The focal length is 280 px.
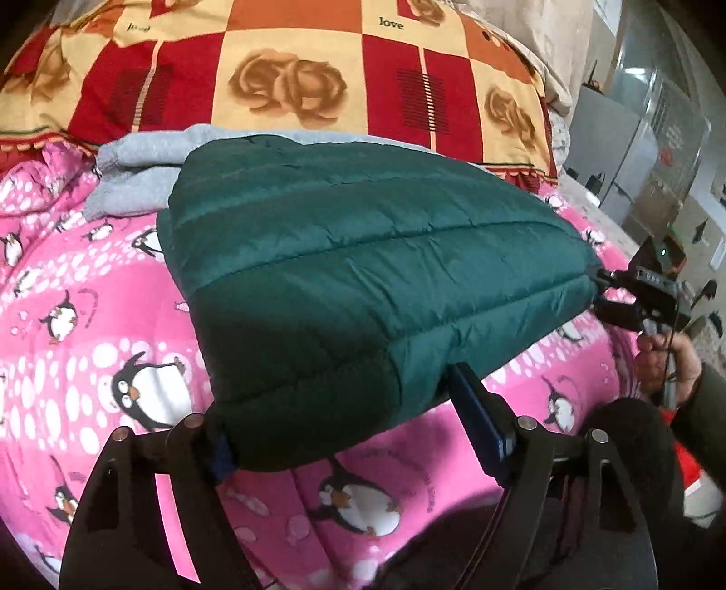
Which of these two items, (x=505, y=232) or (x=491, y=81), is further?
(x=491, y=81)

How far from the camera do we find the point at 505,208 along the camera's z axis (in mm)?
151

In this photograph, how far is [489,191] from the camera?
16.0cm

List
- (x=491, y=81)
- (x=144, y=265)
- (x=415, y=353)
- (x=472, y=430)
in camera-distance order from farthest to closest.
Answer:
1. (x=491, y=81)
2. (x=144, y=265)
3. (x=415, y=353)
4. (x=472, y=430)

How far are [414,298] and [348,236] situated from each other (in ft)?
0.126

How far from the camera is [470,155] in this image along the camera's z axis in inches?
20.33

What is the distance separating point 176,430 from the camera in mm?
66

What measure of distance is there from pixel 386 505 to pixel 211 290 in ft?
0.443

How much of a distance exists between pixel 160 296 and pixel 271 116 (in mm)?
366

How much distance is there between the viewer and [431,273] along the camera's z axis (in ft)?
0.374

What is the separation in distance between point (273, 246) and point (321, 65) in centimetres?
47.5

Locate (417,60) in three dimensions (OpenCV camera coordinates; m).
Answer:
(0.119, -0.494, 0.417)

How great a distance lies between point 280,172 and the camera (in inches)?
5.98

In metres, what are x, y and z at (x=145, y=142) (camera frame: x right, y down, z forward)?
(-0.302, -0.218, 0.258)

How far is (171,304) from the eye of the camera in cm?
15.7

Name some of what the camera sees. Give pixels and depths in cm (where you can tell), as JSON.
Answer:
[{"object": "grey knit garment", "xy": [136, 159]}, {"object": "red-and-cream rose-print quilt", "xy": [290, 82], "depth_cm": 36.4}]

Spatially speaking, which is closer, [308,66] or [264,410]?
[264,410]

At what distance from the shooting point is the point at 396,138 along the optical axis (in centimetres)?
45.5
